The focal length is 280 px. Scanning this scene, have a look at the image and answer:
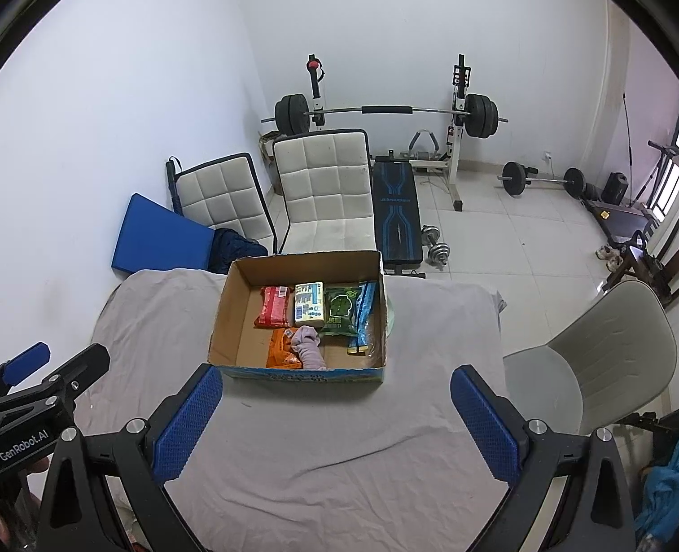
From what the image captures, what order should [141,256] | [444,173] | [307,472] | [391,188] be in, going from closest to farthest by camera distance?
[307,472] < [141,256] < [391,188] < [444,173]

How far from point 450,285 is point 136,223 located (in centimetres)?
105.7

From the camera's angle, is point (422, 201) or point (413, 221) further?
point (422, 201)

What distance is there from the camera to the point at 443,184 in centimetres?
208.0

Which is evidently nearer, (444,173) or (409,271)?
(409,271)

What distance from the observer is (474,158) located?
2082 mm

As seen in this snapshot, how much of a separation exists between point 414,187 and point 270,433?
1.716 meters

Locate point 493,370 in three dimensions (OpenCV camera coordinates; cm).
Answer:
(32.8, 19.8, 49.4)

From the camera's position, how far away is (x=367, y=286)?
2.046 ft

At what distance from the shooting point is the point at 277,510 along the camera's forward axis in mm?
367

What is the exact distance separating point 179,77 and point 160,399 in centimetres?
137.0

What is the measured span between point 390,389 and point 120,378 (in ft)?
2.348

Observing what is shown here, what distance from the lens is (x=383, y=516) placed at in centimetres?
34.9

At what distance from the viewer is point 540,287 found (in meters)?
1.383

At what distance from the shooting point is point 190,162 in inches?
45.52

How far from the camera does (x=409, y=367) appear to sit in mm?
525

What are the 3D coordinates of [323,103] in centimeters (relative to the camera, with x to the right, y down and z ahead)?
(-11.3, -124.3, 171.3)

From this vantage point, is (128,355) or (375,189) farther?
(375,189)

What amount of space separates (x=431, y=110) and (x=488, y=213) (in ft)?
2.821

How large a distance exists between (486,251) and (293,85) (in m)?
1.863

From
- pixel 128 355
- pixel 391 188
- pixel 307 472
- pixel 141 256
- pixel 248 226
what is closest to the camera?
pixel 307 472

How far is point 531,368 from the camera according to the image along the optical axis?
730 mm

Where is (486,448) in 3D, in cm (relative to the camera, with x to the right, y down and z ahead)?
(5.3, 6.1, 7.4)
